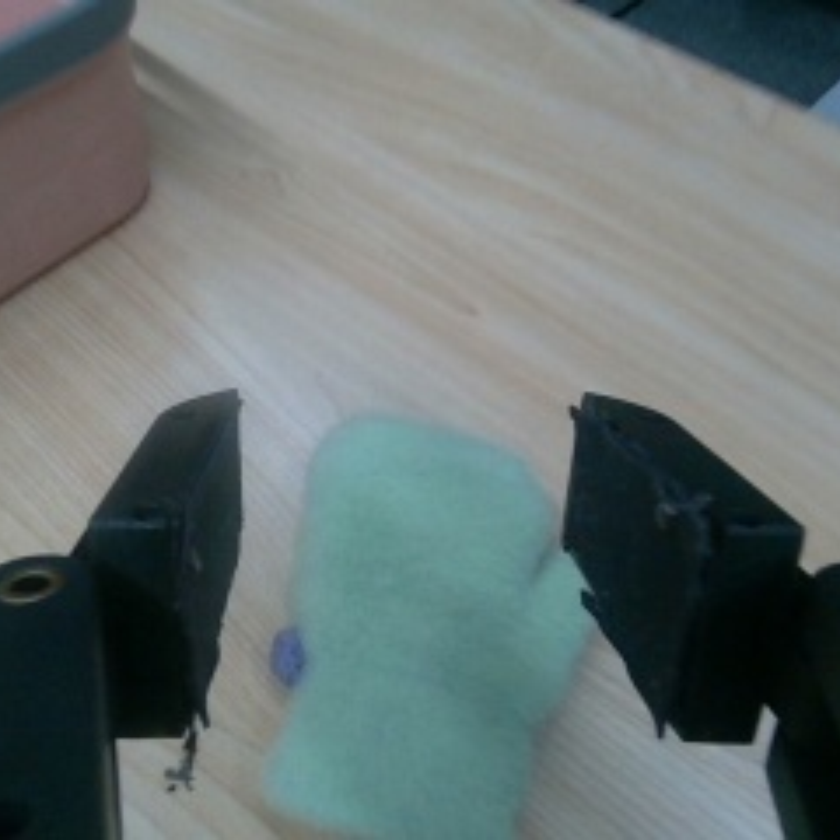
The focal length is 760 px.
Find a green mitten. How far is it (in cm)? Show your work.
Pixel: (442, 621)
Opposite edges: (296, 616), (577, 655)
Apparent size = sqrt((577 - 296)**2 + (655 - 616)**2) = 284 px
True size ~ 7.2 cm
Distance = focal length * true size / apparent size = 760 * 7.2 / 284 = 19.3 cm
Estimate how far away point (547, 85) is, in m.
0.337
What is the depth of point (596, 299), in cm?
27.6
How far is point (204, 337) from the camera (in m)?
0.263
